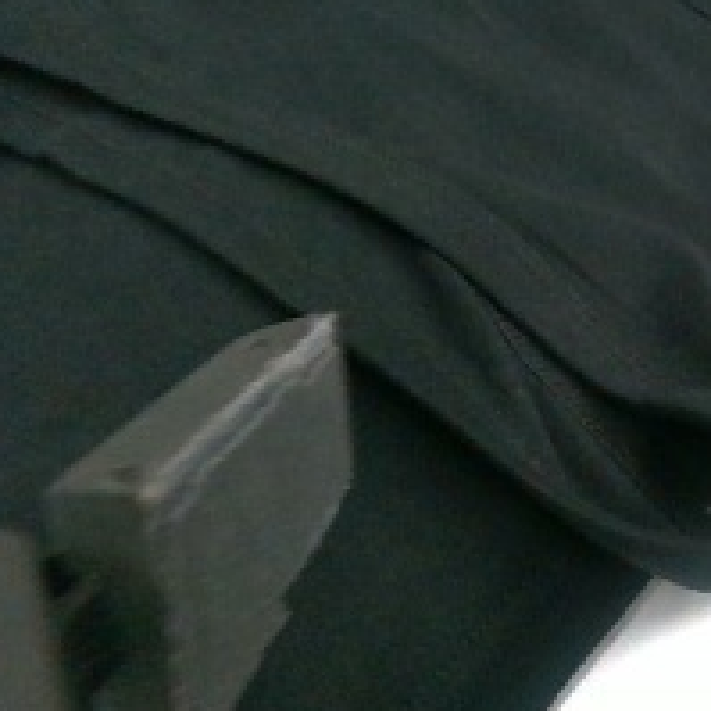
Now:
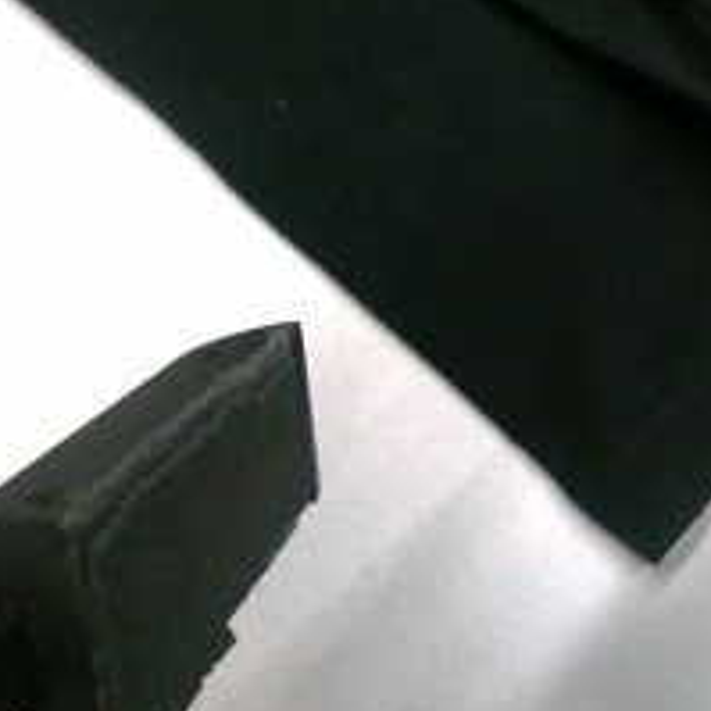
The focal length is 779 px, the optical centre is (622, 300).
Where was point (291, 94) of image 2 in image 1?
out of view
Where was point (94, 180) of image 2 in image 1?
out of view
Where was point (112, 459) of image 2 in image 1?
on the gripper
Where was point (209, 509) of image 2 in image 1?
on the gripper
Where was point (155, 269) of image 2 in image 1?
out of view
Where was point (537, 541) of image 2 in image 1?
out of view
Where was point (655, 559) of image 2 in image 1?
out of view
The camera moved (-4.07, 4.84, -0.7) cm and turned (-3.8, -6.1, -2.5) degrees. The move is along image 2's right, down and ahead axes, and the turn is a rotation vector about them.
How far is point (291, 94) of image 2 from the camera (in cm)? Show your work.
Match in image 1: out of view, so can't triangulate
Estimated depth: about 16.0 cm
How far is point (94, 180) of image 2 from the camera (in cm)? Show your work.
Match in image 1: out of view, so can't triangulate
Estimated depth: about 14.3 cm
